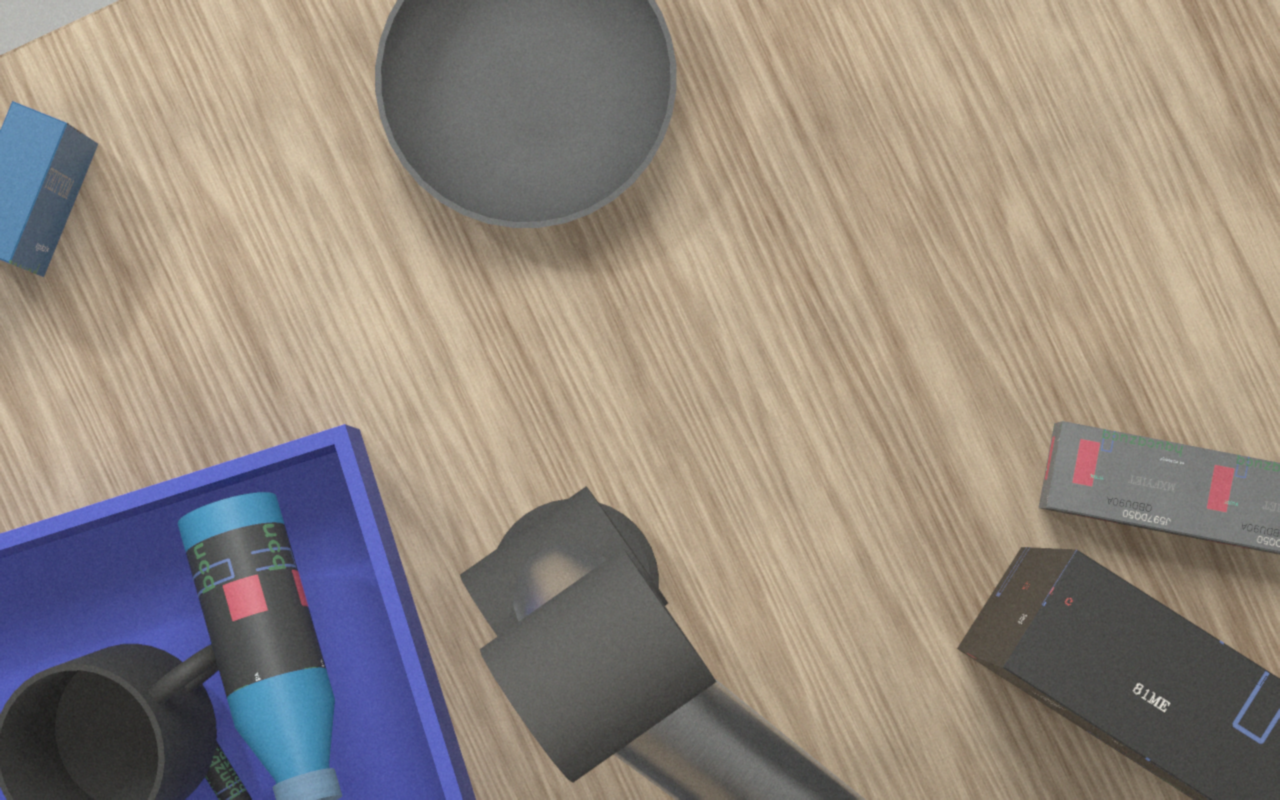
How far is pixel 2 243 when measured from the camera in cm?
152.0

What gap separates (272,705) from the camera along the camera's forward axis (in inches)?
58.16

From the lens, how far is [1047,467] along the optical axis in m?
1.587

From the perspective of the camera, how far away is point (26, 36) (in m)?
2.510

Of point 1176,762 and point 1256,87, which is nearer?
point 1176,762

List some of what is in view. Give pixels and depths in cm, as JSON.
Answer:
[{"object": "bowl", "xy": [525, 102], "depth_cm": 160.1}, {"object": "box", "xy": [38, 184], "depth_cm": 152.1}]

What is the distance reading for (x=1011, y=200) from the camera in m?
1.601

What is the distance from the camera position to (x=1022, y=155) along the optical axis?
1.601 metres

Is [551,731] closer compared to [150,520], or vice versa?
[551,731]

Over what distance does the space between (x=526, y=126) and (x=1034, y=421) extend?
0.293 m

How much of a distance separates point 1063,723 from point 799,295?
0.250 metres

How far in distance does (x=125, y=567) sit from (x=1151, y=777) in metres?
0.520

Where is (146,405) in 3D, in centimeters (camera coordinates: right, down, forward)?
(-24.7, 0.3, 160.0)

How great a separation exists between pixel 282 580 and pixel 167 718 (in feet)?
0.289

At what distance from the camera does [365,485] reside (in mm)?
1531

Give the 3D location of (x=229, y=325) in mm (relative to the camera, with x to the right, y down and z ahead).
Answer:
(-205, -37, 1602)

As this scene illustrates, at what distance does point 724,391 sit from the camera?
1.598 m

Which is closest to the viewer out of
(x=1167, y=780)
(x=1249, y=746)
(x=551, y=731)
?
(x=551, y=731)
